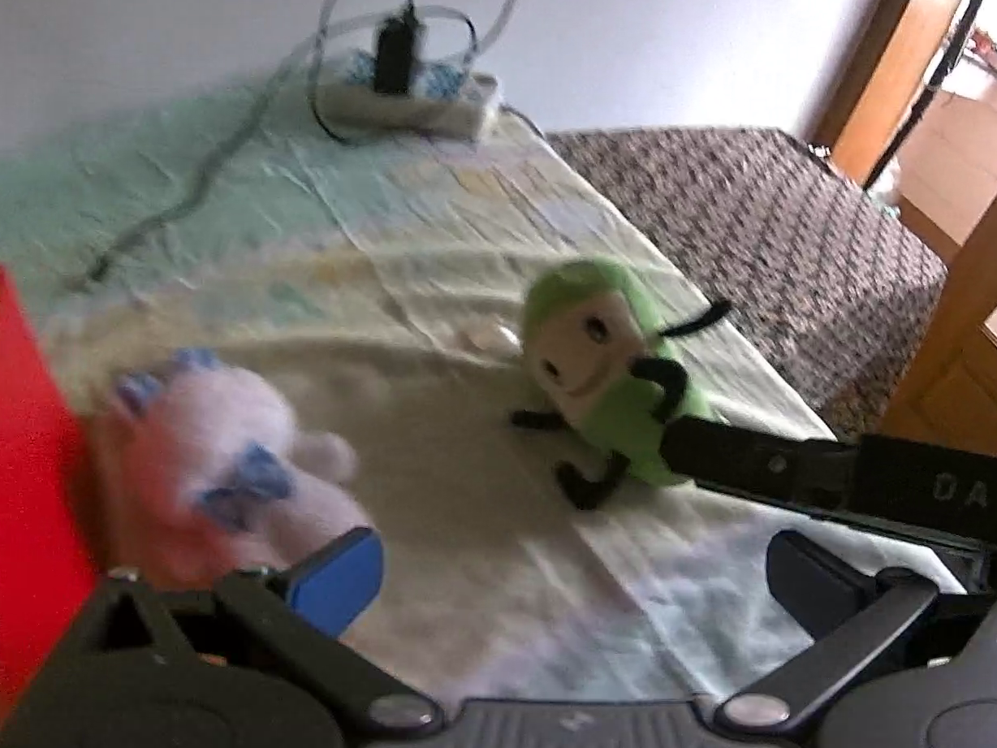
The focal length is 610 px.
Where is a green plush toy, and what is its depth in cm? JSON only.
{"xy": [596, 343], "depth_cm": 28.4}
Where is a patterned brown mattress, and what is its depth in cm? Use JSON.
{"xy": [835, 292], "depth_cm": 74.4}
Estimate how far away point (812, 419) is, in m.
0.384
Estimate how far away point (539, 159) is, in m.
0.508
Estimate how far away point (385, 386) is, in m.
0.312
